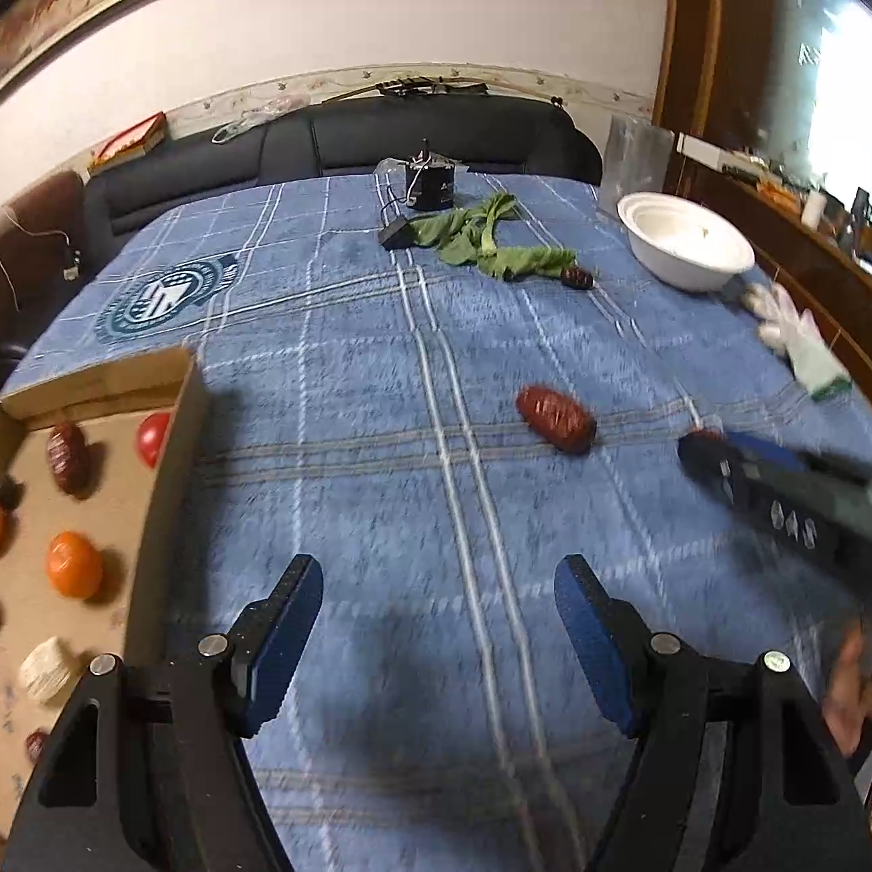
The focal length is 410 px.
**Question:** Would nudging the tomato at pixel (152,431) rightward in the camera's view give it more room from the red date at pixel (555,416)?
**Answer:** no

**Question:** Of the two ends of the x-interval covering the red date and the tomato at pixel (152,431), which, right or left, is set by the tomato at pixel (152,431)?
**Answer:** left

